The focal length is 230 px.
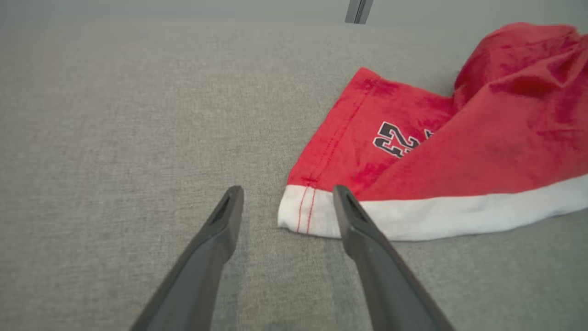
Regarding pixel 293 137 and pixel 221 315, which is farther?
pixel 293 137

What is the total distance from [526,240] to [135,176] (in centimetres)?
24.4

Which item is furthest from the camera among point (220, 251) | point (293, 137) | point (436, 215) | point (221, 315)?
point (293, 137)

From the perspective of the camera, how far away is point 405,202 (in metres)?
0.127

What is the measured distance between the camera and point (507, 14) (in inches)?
24.51

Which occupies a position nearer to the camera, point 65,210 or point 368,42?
point 65,210

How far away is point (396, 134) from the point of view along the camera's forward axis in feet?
0.538

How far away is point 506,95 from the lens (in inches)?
5.76

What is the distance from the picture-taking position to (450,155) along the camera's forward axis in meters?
0.135

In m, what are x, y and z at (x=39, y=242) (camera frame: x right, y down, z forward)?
(-0.123, 0.040, 0.105)

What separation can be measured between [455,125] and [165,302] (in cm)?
16.6

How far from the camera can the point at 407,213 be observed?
0.124 metres

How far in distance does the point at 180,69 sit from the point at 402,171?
19.5cm

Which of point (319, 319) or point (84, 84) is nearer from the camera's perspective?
point (319, 319)

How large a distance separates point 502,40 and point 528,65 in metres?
0.025

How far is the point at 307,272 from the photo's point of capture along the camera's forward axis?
112 mm

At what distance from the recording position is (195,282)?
0.198ft

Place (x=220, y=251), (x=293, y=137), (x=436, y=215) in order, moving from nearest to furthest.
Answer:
1. (x=220, y=251)
2. (x=436, y=215)
3. (x=293, y=137)

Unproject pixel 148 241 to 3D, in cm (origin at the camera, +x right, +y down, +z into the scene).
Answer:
(-7.0, 4.0, 11.1)

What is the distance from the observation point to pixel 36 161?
131 mm

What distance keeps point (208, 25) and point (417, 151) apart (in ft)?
0.838

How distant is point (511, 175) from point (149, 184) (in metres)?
0.224

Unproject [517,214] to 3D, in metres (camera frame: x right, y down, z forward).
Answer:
(0.143, 0.034, 0.136)
